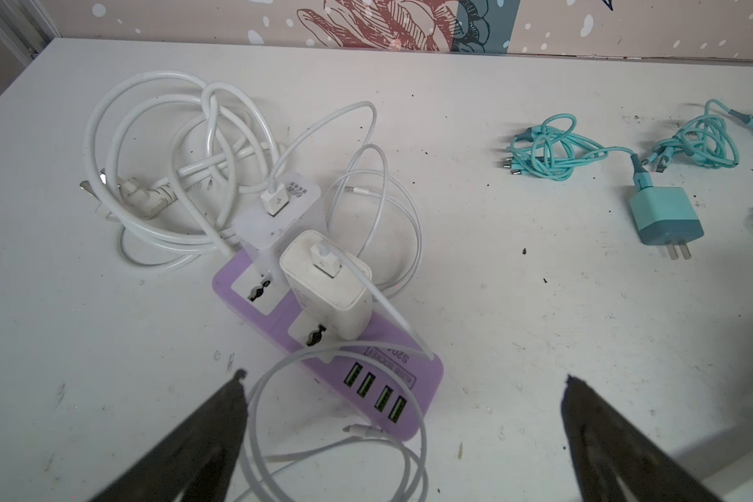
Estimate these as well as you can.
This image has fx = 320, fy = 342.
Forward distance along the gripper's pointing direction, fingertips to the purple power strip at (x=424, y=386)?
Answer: ~0.063 m
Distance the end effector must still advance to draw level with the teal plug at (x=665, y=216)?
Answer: ~0.185 m
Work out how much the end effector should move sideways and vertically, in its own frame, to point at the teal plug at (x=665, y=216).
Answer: right 0.231 m, then down 0.043 m
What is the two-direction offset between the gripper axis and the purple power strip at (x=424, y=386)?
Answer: right 0.013 m, then down 0.084 m
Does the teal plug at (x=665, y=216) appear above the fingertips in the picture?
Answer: yes
